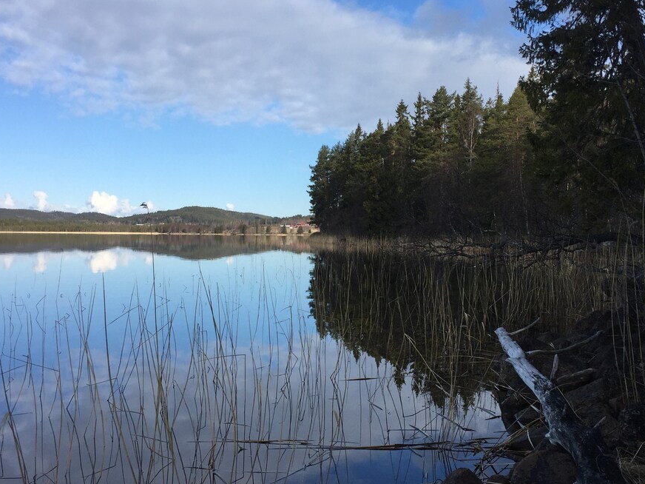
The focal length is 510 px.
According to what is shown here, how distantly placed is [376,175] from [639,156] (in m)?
27.4

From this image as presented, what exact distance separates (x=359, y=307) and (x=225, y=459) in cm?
770

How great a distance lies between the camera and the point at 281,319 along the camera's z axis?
9479 mm

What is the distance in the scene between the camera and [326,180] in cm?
5498

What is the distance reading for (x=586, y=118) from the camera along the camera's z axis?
9214 millimetres

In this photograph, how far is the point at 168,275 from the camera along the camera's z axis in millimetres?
15975

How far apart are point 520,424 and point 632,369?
1.12 m

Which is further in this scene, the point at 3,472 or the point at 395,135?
the point at 395,135

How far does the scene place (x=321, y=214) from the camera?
53.2 meters

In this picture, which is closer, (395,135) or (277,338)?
(277,338)

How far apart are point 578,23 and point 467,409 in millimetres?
7606

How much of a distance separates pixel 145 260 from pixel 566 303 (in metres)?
18.9

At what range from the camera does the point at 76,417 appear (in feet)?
15.6

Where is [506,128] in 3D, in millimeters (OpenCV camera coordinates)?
(11374, -7023, 30333)

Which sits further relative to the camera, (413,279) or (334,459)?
(413,279)

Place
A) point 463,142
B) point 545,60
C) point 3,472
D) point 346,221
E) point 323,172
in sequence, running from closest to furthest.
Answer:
point 3,472
point 545,60
point 463,142
point 346,221
point 323,172

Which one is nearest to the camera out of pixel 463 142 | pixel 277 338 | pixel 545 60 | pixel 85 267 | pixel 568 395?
pixel 568 395

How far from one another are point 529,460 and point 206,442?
101 inches

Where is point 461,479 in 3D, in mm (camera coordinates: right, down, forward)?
(898, 1531, 3230)

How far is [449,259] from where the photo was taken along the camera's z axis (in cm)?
1405

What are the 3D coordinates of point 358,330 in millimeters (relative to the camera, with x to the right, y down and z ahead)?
(654, 1565, 9001)

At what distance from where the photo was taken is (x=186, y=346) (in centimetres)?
768

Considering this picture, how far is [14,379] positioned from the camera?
5.96 meters
